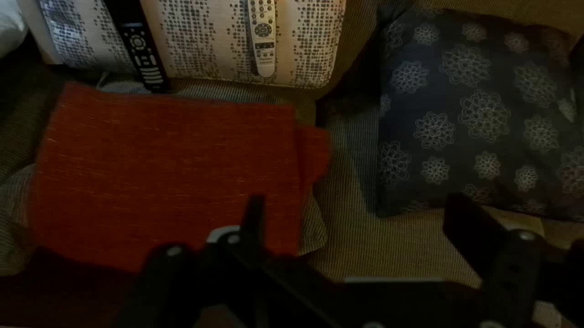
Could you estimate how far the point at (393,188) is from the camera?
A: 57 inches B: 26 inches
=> B: 26 inches
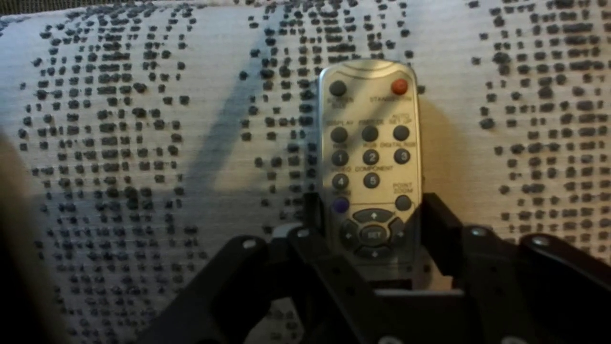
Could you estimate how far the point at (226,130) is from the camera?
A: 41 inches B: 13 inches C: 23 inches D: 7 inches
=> D: 7 inches
